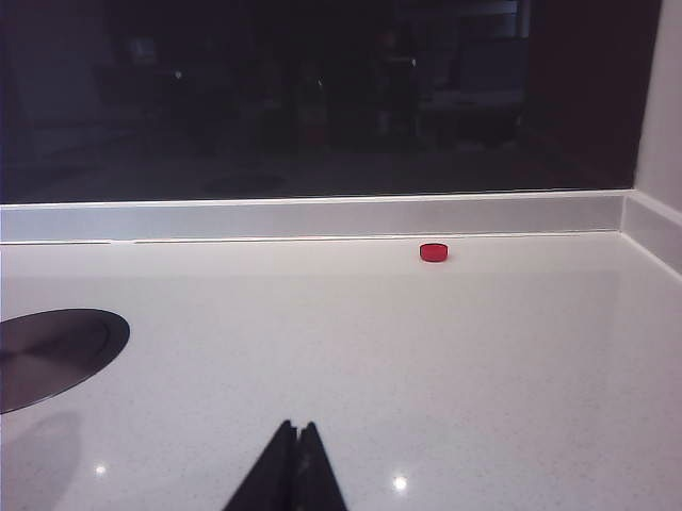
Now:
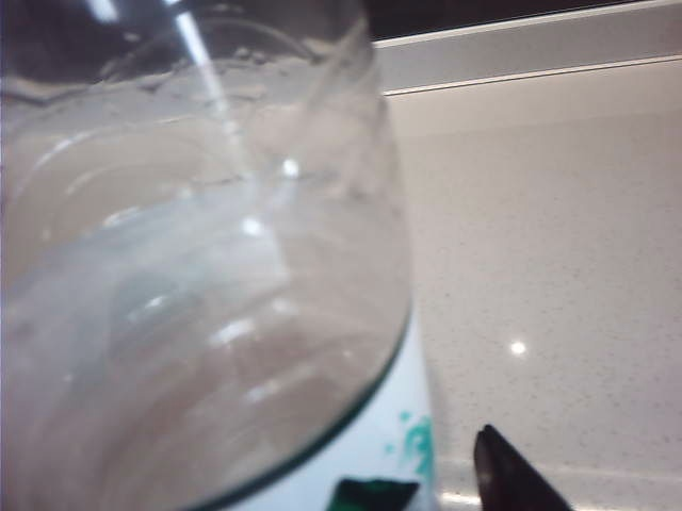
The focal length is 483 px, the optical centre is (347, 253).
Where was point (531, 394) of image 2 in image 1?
[143, 466]
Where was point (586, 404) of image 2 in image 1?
[174, 471]
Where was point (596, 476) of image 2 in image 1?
out of view
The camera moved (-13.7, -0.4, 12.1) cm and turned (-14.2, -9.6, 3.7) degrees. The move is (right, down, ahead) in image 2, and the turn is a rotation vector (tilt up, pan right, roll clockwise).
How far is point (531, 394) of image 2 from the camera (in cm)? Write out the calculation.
Match in image 1: (143, 466)
Lens distortion: small
With the camera's turn undone = (143, 466) rotated by (14.2, 9.6, -3.7) degrees = (253, 336)
Disparity in x = 253 - 531 = -278 px
Pixels from centre = 253 - 347 = -94 px
Depth = (focal length * move right - pixels from centre * move ahead) / disparity = (483 * (-13.7) - (-94) * 12.1) / (-278) = (-6617.1 - (-1137.4)) / (-278) = -5479.7 / (-278) = 19.7 cm
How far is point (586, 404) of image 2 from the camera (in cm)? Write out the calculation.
Match in image 1: (174, 471)
Lens distortion: small
With the camera's turn undone = (174, 471) rotated by (14.2, 9.6, -3.7) degrees = (279, 340)
Disparity in x = 279 - 586 = -307 px
Pixels from centre = 279 - 347 = -68 px
Depth = (focal length * move right - pixels from centre * move ahead) / disparity = (483 * (-13.7) - (-68) * 12.1) / (-307) = (-6617.1 - (-822.8)) / (-307) = -5794.3 / (-307) = 18.9 cm
